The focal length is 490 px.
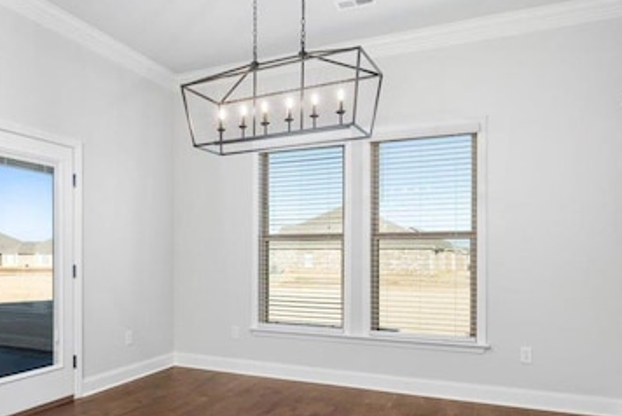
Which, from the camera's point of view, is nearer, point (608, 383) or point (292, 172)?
point (608, 383)

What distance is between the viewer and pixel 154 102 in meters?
5.12

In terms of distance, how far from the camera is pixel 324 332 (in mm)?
4584

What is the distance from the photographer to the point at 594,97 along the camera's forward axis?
13.1 feet

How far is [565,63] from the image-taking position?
4.09 metres

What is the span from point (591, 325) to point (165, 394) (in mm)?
3498

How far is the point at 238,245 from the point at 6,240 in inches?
85.6

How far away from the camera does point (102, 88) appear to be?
14.6 feet

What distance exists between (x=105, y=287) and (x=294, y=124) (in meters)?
2.36

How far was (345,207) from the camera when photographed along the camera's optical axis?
15.3 feet

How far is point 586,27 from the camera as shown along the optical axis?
13.3 feet

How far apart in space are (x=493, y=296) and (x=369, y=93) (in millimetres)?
2109

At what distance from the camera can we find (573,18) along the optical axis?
4.07m

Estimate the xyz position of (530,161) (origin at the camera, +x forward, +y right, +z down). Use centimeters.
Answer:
(410, 173, -34)

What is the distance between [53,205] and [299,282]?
234 cm

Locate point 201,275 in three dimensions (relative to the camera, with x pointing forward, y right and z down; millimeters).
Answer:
(5145, -1189, 741)

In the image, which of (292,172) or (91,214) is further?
(292,172)

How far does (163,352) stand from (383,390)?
91.7 inches

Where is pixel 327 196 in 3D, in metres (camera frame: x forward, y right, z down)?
(4.81, 0.14, -0.08)

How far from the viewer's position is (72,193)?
158 inches
